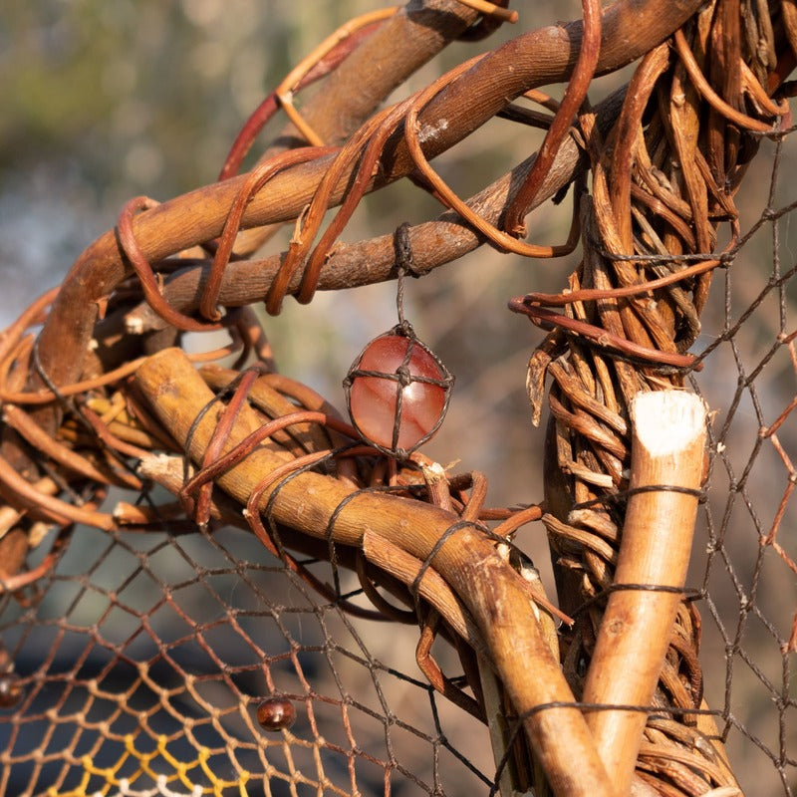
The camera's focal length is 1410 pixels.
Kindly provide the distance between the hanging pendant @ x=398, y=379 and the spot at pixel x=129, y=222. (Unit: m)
0.096 m
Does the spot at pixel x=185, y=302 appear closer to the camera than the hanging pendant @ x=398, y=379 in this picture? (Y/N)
N
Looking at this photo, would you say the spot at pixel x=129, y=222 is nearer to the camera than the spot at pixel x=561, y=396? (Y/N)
N
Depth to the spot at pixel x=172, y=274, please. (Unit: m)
0.379 m
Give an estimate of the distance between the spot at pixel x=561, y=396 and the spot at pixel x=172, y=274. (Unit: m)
0.127 m
